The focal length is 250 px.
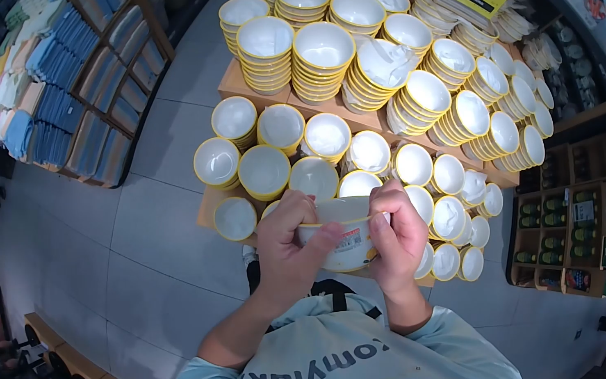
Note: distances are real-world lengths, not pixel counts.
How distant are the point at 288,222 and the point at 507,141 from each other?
65.5cm

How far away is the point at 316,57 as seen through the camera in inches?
18.80

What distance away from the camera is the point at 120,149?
1.377 metres

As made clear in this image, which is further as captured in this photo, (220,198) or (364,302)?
(220,198)

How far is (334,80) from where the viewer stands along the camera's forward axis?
1.714ft

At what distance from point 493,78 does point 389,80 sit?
1.121 ft

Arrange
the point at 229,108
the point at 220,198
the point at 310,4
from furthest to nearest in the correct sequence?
the point at 220,198, the point at 229,108, the point at 310,4

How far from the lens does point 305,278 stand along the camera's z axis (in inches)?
8.92

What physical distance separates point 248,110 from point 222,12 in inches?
11.15

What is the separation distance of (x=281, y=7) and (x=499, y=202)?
0.923 metres

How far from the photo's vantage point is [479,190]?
670 millimetres

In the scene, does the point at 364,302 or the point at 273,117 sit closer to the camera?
the point at 364,302

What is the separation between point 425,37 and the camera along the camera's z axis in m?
0.465

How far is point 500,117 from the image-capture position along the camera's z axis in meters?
0.509

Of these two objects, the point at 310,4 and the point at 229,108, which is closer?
the point at 310,4

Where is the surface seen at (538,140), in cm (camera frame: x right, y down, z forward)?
(70.5, -15.7, 49.6)

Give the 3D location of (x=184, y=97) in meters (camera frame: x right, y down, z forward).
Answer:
(-0.933, -0.710, 1.709)

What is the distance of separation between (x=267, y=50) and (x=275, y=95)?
135 mm

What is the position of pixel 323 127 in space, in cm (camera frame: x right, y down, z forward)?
(5.0, -15.8, 63.2)

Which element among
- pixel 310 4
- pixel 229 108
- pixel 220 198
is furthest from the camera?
pixel 220 198

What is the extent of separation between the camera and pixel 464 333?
11.16 inches

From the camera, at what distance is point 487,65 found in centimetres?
48.6

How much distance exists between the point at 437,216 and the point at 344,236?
1.743 feet
